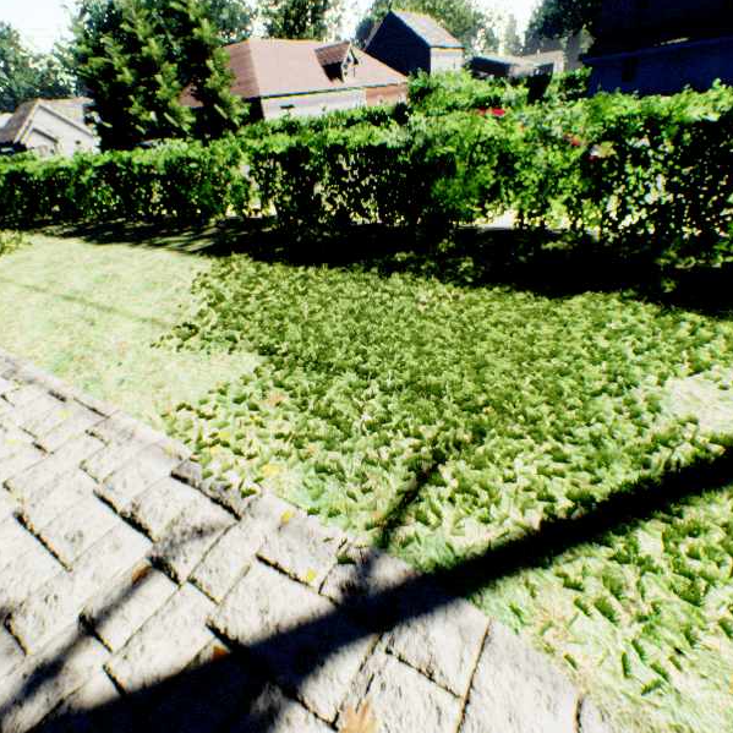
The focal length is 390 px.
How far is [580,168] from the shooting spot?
524 cm

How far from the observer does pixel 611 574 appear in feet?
6.31

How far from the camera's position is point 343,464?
2839 mm

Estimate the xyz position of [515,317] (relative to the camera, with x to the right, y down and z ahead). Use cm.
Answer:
(160, -53, 419)

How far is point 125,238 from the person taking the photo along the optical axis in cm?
1000

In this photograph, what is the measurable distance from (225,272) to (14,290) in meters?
4.34

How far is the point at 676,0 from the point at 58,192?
130 feet

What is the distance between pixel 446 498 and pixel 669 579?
1.14 meters

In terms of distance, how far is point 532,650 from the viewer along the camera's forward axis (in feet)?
5.86

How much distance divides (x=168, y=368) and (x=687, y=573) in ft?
14.8

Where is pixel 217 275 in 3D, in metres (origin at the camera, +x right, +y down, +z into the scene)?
(-2.49, -1.51, 6.51)

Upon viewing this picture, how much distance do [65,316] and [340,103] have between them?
40.1m

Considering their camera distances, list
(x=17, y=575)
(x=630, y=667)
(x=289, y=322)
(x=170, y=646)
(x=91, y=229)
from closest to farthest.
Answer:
(x=630, y=667)
(x=170, y=646)
(x=17, y=575)
(x=289, y=322)
(x=91, y=229)

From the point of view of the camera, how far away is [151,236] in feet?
32.0

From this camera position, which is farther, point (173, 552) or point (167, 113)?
point (167, 113)

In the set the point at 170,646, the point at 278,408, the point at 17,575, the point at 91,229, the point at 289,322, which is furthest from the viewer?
the point at 91,229

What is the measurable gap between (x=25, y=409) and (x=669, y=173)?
752 centimetres

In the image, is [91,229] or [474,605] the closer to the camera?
[474,605]

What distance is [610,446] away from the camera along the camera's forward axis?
2685mm

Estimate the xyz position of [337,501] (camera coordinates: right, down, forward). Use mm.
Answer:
(-192, 881, 2584)

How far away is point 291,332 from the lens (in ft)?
14.6

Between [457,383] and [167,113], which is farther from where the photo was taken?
[167,113]

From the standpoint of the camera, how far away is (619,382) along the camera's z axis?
10.2ft
